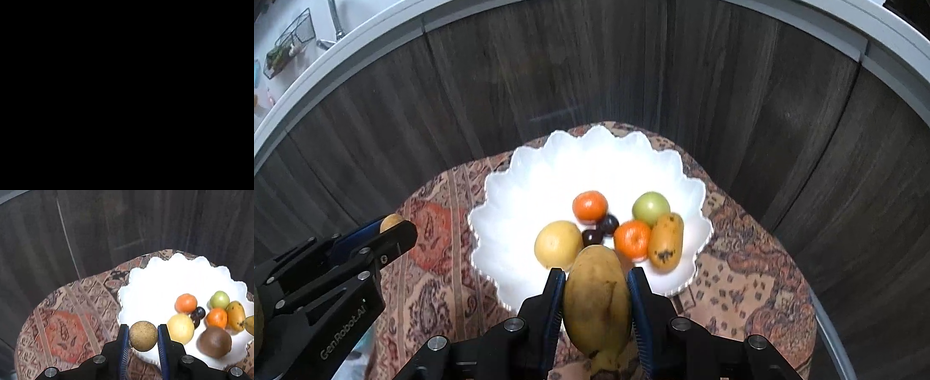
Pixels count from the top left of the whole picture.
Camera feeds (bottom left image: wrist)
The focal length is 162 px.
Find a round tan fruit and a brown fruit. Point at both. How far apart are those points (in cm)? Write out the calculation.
Round tan fruit: at (142, 335), depth ≈ 10.8 cm
Brown fruit: at (215, 342), depth ≈ 24.9 cm
Gap across the image ≈ 14.0 cm
Depth gap = 24.9 - 10.8 = 14.1 cm
Straight-line distance = √(gap across the image² + depth gap²) = √(14.0² + 14.1²) = 19.9 cm
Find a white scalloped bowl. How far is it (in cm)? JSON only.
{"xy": [145, 290], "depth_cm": 35.4}
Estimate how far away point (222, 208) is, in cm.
41.7
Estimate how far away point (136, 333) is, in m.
0.110
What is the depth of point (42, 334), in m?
0.300
